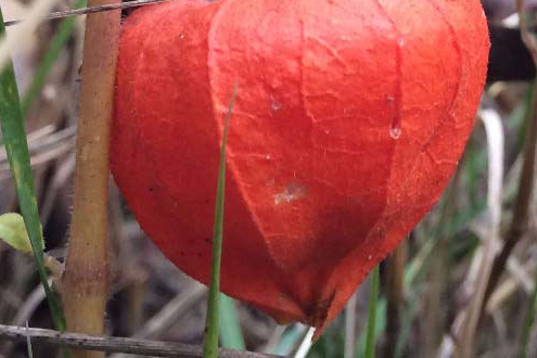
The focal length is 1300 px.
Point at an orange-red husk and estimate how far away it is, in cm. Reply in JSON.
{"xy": [301, 125], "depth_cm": 15.6}
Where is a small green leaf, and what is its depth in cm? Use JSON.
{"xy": [13, 231], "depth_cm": 18.0}
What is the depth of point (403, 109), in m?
0.159
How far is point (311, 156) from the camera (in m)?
0.157
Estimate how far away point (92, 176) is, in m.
0.170
